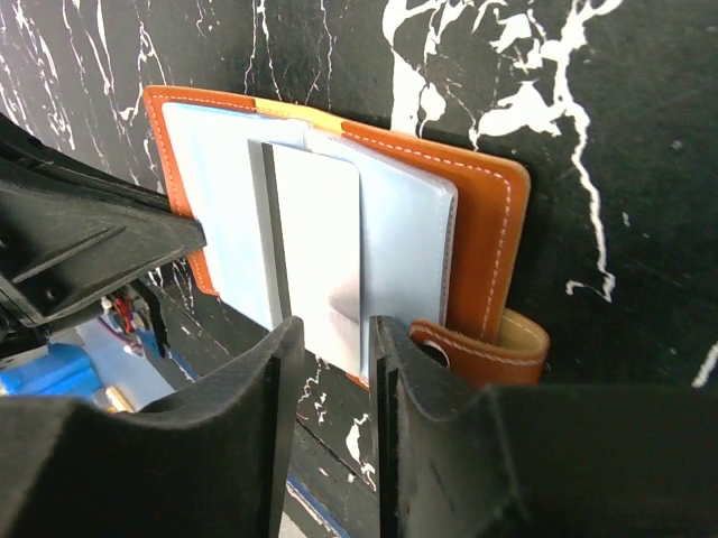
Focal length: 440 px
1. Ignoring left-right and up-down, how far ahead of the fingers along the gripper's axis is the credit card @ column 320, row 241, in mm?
20 mm.
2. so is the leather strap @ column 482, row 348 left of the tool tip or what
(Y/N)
N.
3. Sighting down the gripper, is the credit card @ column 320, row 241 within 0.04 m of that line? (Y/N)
Y.
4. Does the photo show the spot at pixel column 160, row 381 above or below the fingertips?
Below.
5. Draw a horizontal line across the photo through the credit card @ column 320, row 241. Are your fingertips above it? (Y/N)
N.
